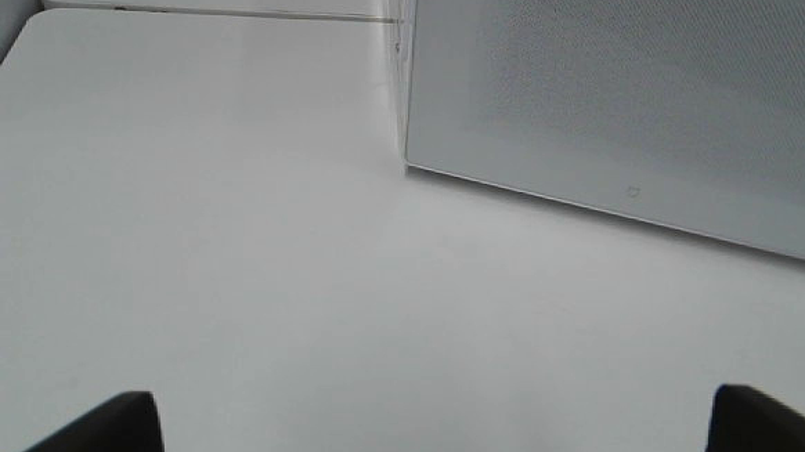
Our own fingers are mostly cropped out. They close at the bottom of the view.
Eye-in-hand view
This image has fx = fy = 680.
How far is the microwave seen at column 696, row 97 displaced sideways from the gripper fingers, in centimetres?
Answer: Right 16.4 centimetres
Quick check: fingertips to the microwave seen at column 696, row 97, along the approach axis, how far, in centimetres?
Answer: Roughly 33.2 centimetres
